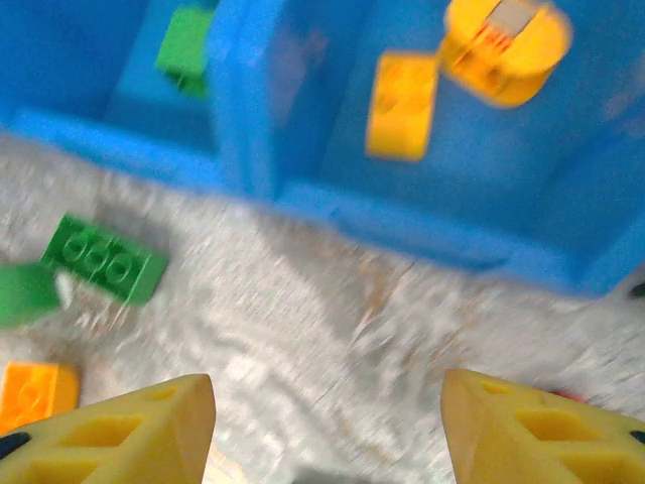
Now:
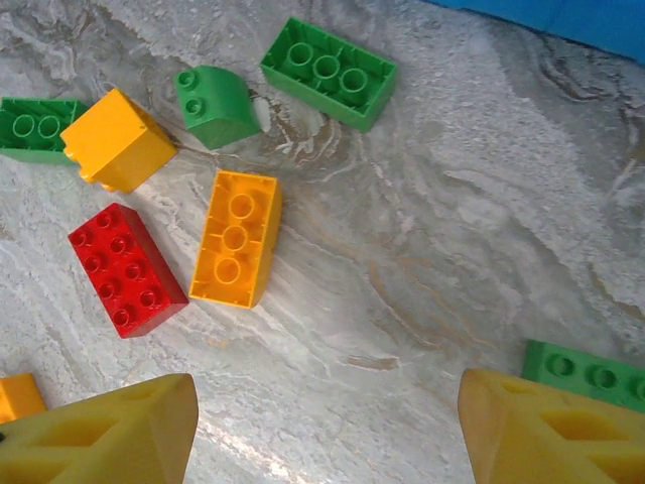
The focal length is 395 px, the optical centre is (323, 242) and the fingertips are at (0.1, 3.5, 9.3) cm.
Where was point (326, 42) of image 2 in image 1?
[97, 233]
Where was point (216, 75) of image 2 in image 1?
[8, 269]
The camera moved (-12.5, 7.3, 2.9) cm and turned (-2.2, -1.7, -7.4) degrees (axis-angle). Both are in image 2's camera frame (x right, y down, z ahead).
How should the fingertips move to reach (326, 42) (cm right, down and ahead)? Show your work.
Same point in image 1: (97, 233)
Lens distortion: small
Corrected for the turn = (97, 233) rotated by (2.2, 1.7, 7.4) degrees = (116, 190)
Shift in x = 116 - 326 = -210 px
Pixels from centre = 116 - 323 = -207 px
Depth = (focal length * move right - pixels from centre * move ahead) / shift = (395 * (-12.5) - (-207) * 2.9) / (-210) = (-4937.5 - (-600.3)) / (-210) = -4337.2 / (-210) = 20.7 cm
Right of the camera = (x - centre x) * depth / focal length = (326 - 323) * 20.7 / 395 = 0.2 cm
Down from the camera = (y - centre y) * depth / focal length = (42 - 242) * 20.7 / 395 = -10.5 cm
Offset = (right, down, depth) - fingertips = (0.2, -10.5, 20.7) - (0.1, 3.5, 9.3) = (0.1, -14.0, 11.4) cm
Is that point where the fingertips would close? no
